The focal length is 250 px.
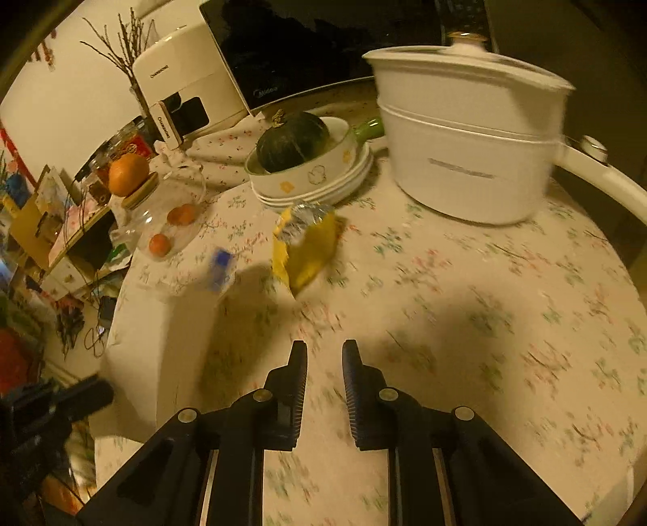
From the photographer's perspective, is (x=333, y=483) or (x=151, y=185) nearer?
(x=333, y=483)

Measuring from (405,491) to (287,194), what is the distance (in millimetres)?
285

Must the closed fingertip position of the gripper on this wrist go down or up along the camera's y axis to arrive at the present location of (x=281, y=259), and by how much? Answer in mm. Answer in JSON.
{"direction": "up", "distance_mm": 59}

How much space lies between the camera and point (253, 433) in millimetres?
63

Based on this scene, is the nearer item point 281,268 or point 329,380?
point 329,380

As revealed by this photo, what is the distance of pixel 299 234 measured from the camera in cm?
20.9

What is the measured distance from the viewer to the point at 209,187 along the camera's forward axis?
459mm

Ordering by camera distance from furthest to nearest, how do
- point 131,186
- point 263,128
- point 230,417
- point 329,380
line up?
1. point 263,128
2. point 131,186
3. point 329,380
4. point 230,417

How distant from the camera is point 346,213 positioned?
0.29m

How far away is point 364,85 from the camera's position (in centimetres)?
31.9

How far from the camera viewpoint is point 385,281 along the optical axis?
228 mm

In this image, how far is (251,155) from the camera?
309mm

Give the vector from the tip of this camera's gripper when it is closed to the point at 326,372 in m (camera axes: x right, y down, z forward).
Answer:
(0.000, 0.035, 0.067)

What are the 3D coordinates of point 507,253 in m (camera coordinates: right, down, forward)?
(0.187, -0.032, 0.205)

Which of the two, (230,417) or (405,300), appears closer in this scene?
(230,417)

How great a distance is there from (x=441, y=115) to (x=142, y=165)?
41.2cm

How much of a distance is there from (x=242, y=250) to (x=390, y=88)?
256 millimetres

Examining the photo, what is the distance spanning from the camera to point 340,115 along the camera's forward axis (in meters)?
0.36

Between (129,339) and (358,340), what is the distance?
33.4 cm

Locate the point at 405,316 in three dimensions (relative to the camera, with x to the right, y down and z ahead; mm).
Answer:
(68, 27, 204)

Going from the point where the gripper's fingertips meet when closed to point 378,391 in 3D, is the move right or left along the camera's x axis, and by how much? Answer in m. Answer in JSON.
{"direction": "right", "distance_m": 0.018}

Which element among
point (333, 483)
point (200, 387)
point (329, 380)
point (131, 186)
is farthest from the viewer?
point (131, 186)

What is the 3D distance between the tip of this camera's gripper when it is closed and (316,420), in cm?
8.4

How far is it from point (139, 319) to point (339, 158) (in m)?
0.36

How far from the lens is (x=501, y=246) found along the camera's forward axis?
21.1cm

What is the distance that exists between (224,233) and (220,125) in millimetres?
280

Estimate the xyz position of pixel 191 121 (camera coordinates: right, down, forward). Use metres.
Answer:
(-0.282, -0.344, 0.384)
